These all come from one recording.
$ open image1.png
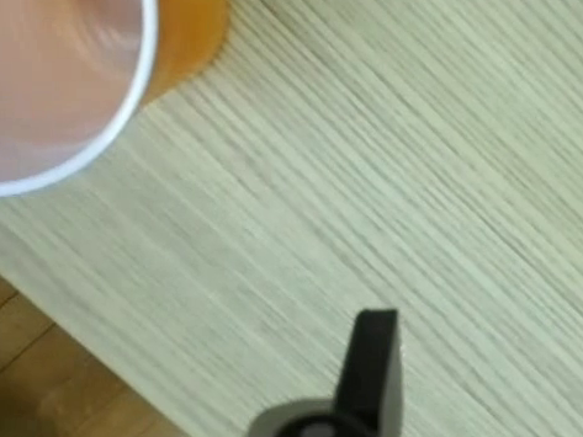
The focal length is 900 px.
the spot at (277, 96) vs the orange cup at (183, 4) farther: The spot at (277, 96).
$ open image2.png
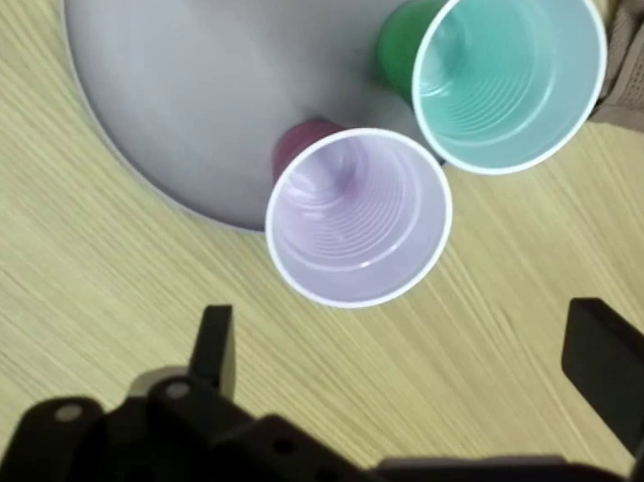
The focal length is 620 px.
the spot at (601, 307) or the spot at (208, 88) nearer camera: The spot at (601, 307).
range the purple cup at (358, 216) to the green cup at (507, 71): 12 cm.
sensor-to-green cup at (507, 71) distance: 35 cm.
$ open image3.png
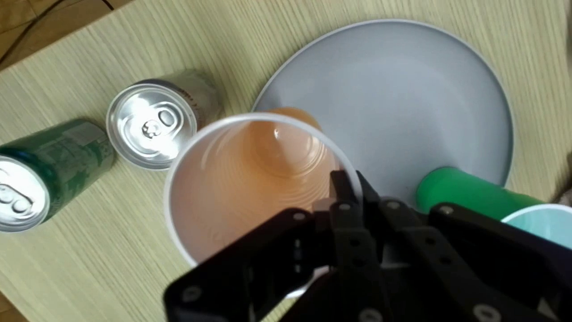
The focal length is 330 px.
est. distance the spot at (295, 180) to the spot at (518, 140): 24 cm.
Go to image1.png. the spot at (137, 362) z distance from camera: 38 cm.
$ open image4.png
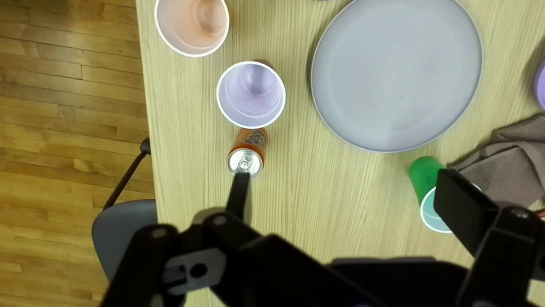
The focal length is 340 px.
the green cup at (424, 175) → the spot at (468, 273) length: 51 cm.
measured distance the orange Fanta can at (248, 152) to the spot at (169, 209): 26 cm.
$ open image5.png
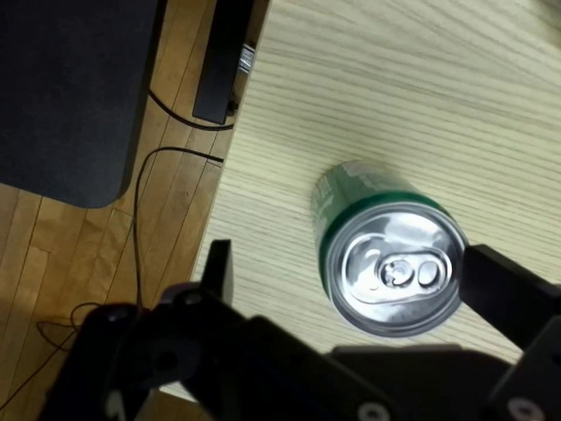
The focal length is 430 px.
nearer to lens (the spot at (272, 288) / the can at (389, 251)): The can at (389, 251).
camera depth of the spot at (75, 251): 109 cm.
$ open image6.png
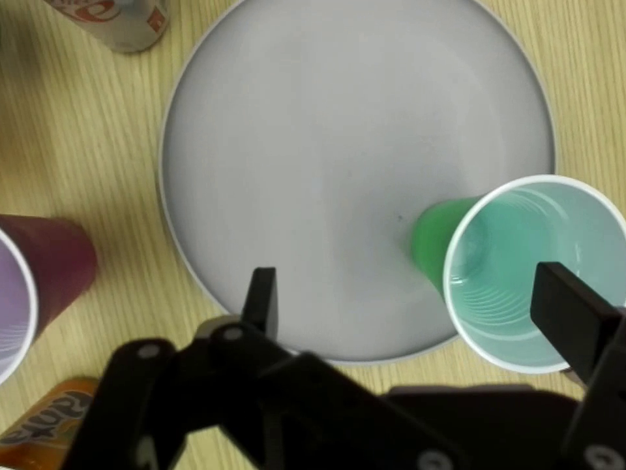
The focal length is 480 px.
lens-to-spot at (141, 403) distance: 9 cm.
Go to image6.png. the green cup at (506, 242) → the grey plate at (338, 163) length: 12 cm.
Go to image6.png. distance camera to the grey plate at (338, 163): 33 cm.
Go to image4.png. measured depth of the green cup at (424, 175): 56 cm.
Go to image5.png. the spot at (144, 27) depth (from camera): 22 cm.
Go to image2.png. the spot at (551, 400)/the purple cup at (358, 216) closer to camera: The purple cup at (358, 216).
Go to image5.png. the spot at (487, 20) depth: 23 cm.
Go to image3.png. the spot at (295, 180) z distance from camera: 26 cm.
